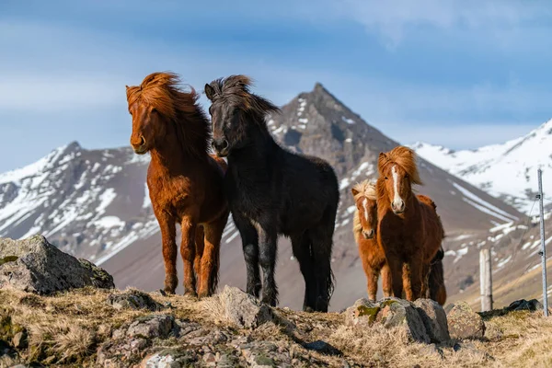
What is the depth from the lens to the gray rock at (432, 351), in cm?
1136.7
